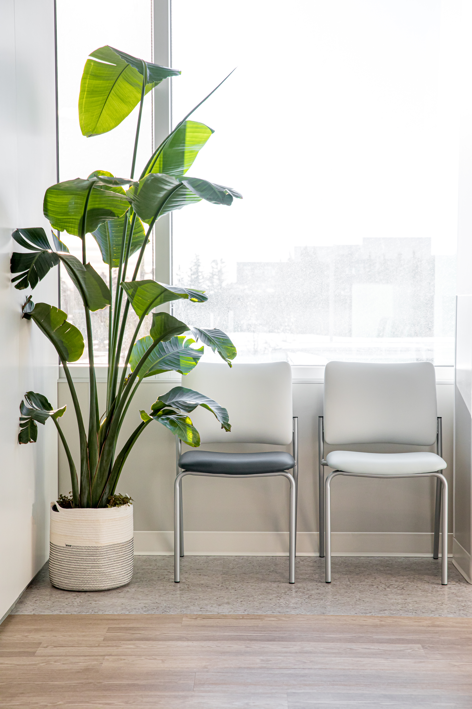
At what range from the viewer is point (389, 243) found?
2.93m

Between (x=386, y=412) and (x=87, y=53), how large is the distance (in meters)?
2.23

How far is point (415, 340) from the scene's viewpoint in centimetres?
294

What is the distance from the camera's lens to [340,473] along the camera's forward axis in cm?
245

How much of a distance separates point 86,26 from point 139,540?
2.48 meters

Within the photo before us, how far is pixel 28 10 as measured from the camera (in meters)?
2.36

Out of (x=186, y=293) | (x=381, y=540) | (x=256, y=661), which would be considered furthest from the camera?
(x=381, y=540)

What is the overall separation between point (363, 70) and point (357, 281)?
101 centimetres

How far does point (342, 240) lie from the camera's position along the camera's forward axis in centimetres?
294

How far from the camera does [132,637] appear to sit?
6.57ft

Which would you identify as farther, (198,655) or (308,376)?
(308,376)

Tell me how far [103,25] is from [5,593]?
8.34ft

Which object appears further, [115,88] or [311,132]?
[311,132]

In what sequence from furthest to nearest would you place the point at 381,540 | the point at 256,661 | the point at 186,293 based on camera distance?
1. the point at 381,540
2. the point at 186,293
3. the point at 256,661

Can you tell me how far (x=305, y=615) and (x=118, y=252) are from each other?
5.24 ft

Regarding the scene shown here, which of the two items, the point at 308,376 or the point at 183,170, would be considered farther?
the point at 308,376

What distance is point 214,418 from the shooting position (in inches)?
108

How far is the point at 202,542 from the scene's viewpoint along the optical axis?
9.38 feet

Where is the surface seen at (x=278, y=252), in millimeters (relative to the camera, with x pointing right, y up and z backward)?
(212, 506, -2955)

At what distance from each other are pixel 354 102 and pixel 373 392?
1.41m

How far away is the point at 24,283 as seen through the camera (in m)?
2.18

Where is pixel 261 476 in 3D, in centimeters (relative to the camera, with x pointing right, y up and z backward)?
(11, -52, -254)

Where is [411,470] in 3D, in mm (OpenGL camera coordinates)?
(713, -471, -2412)
